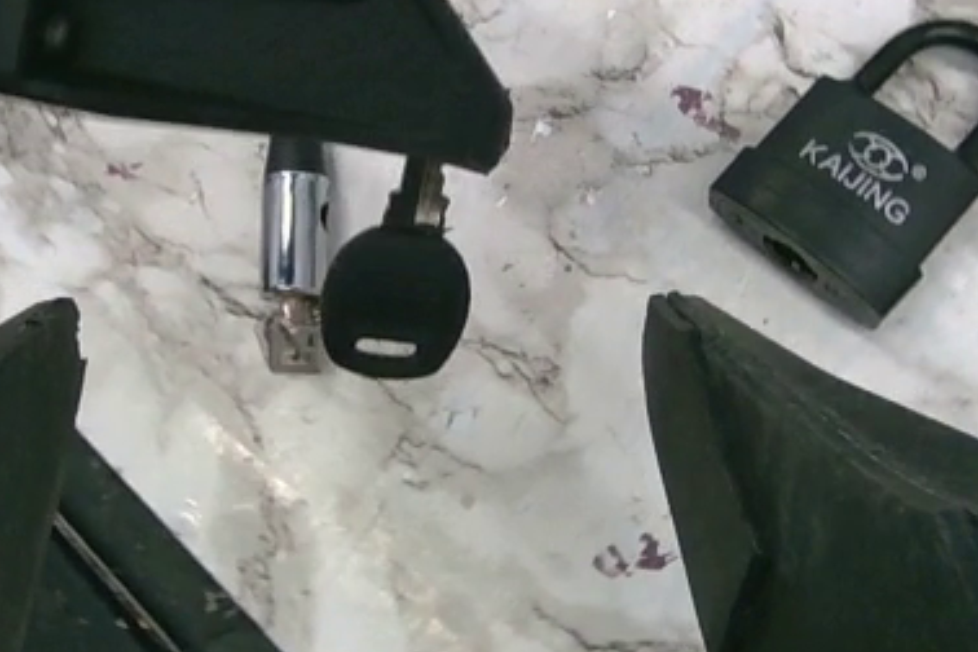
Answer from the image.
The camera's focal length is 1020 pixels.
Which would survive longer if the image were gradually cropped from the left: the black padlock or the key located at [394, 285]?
the black padlock

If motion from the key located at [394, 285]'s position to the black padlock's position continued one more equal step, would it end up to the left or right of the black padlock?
right

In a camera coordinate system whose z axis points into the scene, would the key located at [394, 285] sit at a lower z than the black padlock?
yes

